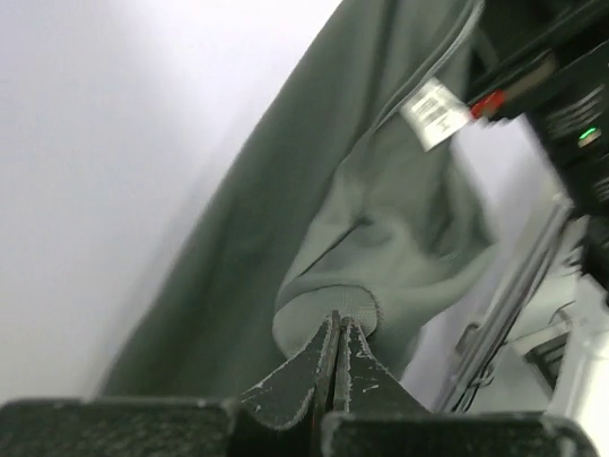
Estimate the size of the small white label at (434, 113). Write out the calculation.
True size ≈ 3.1 cm
Edges: (418, 91), (451, 136)
Size in pixels = sqrt((451 - 418)^2 + (136 - 91)^2) = 56 px
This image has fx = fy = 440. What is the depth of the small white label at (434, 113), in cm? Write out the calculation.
Depth = focal length * true size / size in pixels = 440 * 3.1 / 56 = 24.4 cm
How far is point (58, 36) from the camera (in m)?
0.453
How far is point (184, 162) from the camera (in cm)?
54.0
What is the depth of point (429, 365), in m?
0.814
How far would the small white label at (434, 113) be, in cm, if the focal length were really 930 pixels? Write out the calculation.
Depth = focal length * true size / size in pixels = 930 * 3.1 / 56 = 51.5 cm
